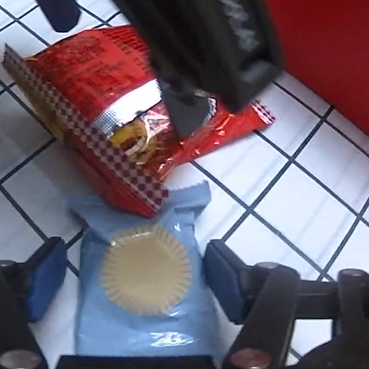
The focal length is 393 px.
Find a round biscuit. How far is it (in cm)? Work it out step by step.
Position in the image: (145, 281)
Opposite edges: (107, 250), (188, 290)
Size in pixels = sqrt((188 - 107)**2 + (290 - 250)**2) = 90 px
Physical size ~ 3.1 cm
Distance = focal length * physical size / size in pixels = 393 * 3.1 / 90 = 13.5 cm
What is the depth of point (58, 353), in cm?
14.2
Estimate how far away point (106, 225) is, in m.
0.155
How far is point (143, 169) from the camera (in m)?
0.154
